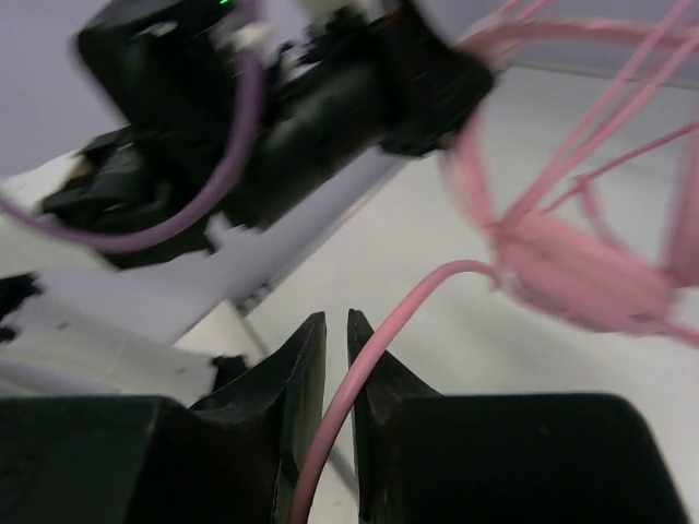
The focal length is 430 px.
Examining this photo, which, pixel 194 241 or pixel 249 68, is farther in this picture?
pixel 194 241

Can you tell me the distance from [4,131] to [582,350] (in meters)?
0.699

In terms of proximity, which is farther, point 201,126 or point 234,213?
point 234,213

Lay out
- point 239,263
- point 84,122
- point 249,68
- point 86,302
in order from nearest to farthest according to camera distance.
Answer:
point 249,68 < point 84,122 < point 86,302 < point 239,263

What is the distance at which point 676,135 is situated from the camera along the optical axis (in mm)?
559

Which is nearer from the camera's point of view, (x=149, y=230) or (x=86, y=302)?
(x=149, y=230)

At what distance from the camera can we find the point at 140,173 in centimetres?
21.3

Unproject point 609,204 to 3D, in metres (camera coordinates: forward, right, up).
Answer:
(0.553, 0.334, 0.078)

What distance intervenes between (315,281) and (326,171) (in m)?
0.496

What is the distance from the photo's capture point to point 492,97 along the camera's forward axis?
793 mm

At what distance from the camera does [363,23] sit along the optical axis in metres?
0.213

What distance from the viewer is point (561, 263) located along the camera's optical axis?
0.229 metres

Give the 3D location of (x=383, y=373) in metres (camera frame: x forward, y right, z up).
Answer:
(0.090, 0.007, -0.023)

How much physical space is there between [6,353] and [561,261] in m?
0.438

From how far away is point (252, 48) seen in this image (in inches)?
7.24

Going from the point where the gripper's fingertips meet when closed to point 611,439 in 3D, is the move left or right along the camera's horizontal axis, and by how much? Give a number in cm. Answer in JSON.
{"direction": "right", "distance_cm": 2.4}

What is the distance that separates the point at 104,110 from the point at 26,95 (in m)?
0.080

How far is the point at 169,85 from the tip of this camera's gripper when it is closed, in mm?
115

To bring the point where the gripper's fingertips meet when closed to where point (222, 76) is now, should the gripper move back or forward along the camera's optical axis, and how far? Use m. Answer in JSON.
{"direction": "forward", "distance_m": 0.029}

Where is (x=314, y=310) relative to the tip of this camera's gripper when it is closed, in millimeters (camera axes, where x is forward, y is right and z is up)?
(535, -54, -52)

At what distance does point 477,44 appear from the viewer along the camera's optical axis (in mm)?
274

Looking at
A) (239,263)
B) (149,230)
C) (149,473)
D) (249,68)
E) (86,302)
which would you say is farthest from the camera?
(239,263)

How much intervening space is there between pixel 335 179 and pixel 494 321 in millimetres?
408

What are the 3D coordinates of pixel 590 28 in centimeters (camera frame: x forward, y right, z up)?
(24.6, 13.8, 13.7)

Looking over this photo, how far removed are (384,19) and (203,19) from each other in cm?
9.2

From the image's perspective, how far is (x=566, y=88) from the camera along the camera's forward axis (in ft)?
2.355

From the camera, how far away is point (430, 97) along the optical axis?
251mm
